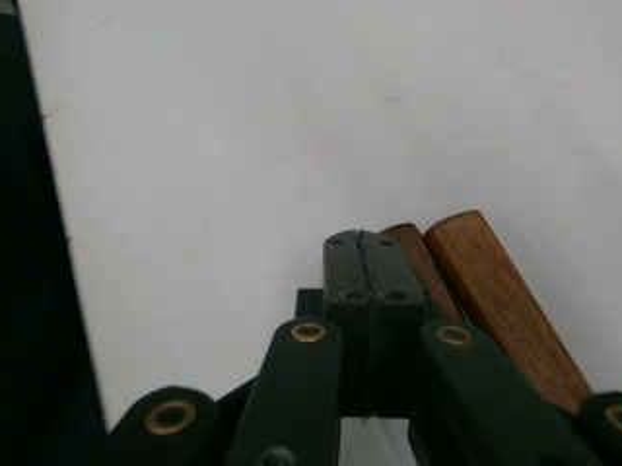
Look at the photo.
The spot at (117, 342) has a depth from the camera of 11.3 centimeters.
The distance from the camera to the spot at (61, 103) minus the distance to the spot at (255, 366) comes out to 4.3 centimeters.
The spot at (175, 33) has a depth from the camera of 15.7 centimeters.
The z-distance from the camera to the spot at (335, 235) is 11.7 centimeters.
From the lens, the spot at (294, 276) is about 11.5 centimeters away.
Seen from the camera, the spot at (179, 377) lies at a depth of 10.7 centimeters.
